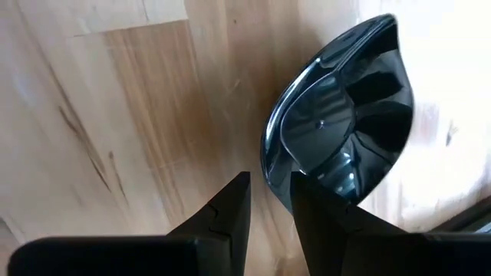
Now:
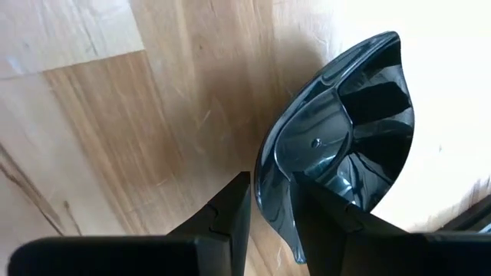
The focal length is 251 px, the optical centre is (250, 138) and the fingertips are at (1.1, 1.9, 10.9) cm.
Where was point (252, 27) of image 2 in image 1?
[279, 4]
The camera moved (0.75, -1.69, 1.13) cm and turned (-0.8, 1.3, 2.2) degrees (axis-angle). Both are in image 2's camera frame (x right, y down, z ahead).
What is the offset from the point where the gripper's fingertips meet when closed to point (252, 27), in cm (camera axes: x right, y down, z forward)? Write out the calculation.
In image 1: (279, 4)
Lens distortion: small
With the camera's turn undone = (279, 4) rotated by (0.8, -1.3, -2.2) degrees = (268, -1)
Shift in y = -1 − 27 = -28 px
Pixels from centre = -1 − 138 = -139 px
Depth = (focal length × move down − pixels from centre × move ahead) ÷ shift = (251 × (-1.69) − (-139) × 1.13) ÷ (-28) = (-424.19 − (-157.07)) ÷ (-28) = -267.12 ÷ (-28) = 9.5 cm
Right of the camera = (x − centre x) × depth ÷ focal length = (252 − 250) × 9.5 ÷ 251 = 0.1 cm
Down from the camera = (y − centre y) × depth ÷ focal length = (27 − 138) × 9.5 ÷ 251 = -4.2 cm
From the fingertips = (right, down, depth) − fingertips = (0.1, -4.2, 9.5) − (1.1, 1.9, 10.9) = (-1.0, -6.1, -1.4) cm
If I closed now, would that point be between the fingertips? no
